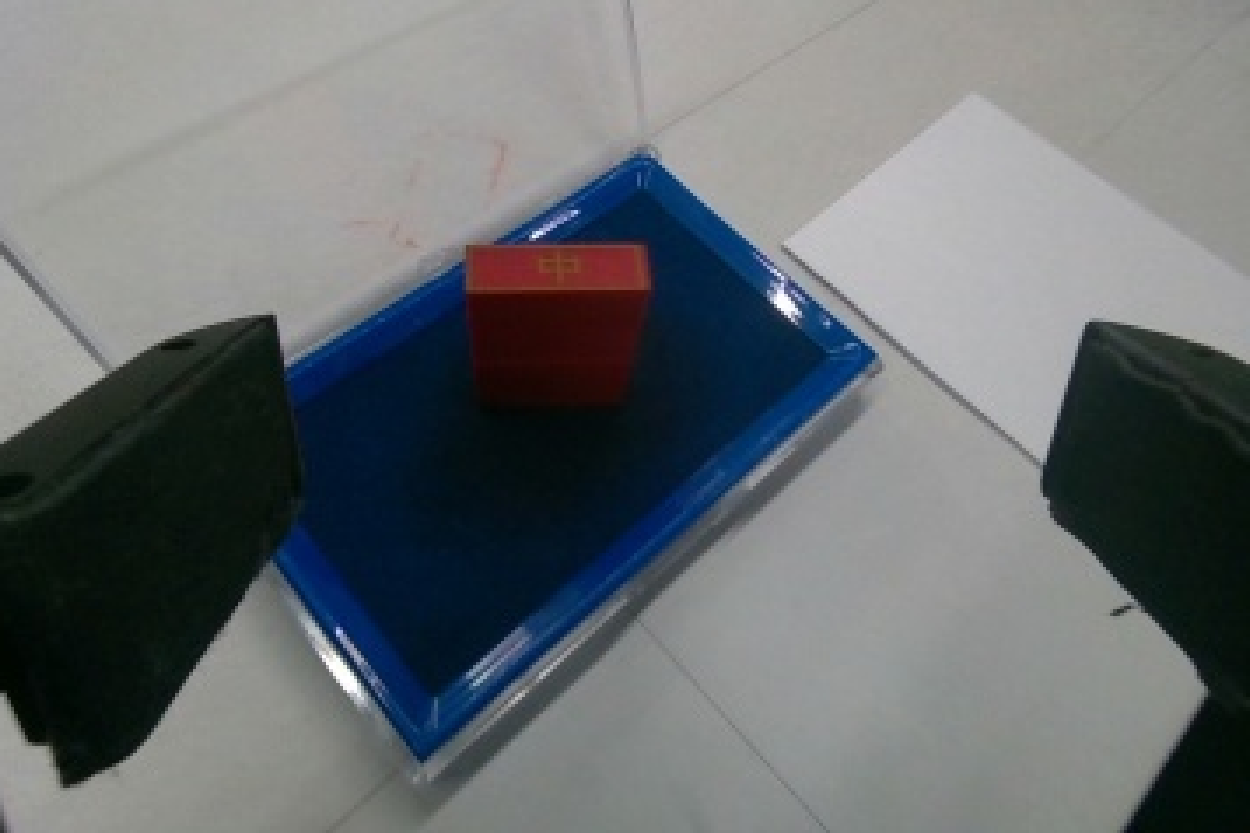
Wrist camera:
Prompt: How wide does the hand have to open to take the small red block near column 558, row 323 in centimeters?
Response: around 3.3 centimeters

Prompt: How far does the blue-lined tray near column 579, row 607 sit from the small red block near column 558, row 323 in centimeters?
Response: around 5.5 centimeters

